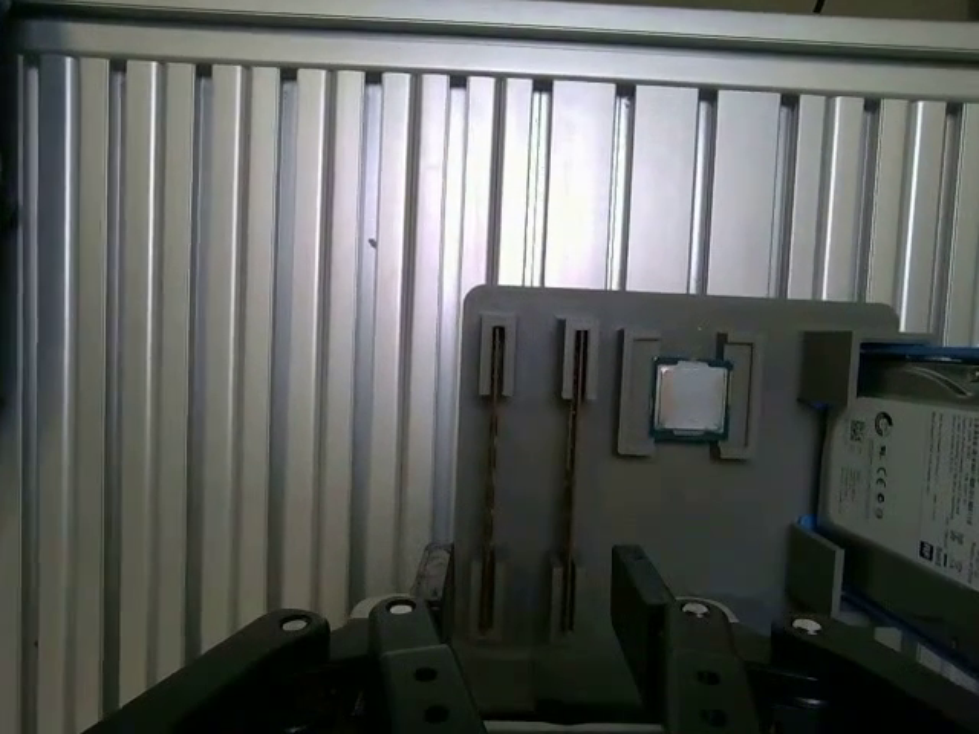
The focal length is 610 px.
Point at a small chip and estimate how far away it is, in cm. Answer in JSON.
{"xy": [689, 386], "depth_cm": 27.1}
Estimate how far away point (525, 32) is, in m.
0.283
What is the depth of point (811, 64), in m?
0.284
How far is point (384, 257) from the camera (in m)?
0.286
